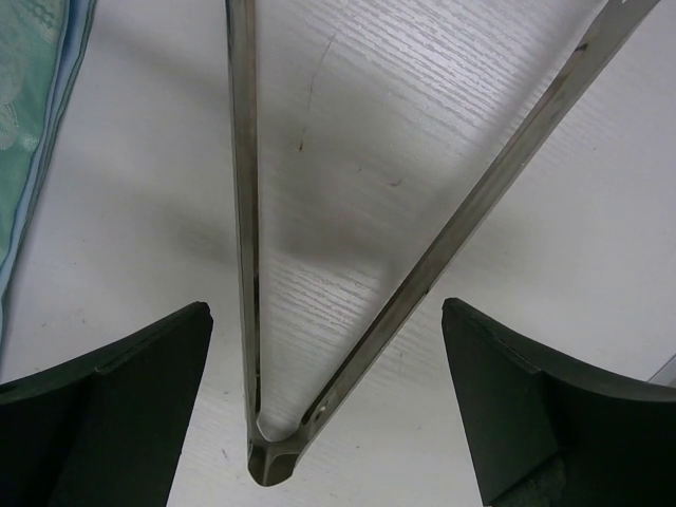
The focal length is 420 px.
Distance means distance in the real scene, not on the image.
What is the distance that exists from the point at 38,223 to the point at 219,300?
78 mm

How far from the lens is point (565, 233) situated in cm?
15.9

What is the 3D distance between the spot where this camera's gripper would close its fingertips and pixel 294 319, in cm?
3.4

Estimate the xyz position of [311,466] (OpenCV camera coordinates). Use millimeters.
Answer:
(-15, 106, 210)

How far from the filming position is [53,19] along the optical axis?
13.2cm

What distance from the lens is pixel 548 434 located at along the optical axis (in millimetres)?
74

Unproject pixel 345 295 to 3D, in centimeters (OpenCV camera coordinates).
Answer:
(0.2, 1.6, 17.3)

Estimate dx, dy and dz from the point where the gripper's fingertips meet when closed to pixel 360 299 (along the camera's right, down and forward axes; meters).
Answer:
(0.014, -0.001, 0.024)

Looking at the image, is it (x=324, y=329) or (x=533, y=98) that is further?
(x=324, y=329)

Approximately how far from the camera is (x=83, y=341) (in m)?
0.19

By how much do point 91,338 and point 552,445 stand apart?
0.19m

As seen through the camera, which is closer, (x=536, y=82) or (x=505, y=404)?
(x=505, y=404)

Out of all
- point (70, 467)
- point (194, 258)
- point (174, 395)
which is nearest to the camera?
point (70, 467)

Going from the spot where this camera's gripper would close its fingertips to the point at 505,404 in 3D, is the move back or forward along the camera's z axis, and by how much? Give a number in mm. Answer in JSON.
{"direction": "back", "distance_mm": 56}

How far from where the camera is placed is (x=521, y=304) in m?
0.17

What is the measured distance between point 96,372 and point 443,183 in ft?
0.40

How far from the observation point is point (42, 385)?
0.08 m

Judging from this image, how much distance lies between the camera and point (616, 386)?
7.2 centimetres

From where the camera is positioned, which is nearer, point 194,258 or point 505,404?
point 505,404

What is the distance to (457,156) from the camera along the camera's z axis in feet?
0.49

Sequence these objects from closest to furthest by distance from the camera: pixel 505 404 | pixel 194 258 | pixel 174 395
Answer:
1. pixel 505 404
2. pixel 174 395
3. pixel 194 258

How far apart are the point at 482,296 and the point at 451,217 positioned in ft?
0.12

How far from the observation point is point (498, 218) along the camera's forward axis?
0.517 feet

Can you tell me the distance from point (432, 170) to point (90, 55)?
0.13 meters

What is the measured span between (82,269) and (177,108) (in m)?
0.08

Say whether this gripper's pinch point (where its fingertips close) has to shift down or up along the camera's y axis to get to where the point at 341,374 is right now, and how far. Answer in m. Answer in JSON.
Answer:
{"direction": "down", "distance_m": 0.034}

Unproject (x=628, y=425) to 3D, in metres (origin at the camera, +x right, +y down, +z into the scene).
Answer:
(0.037, 0.022, 0.053)
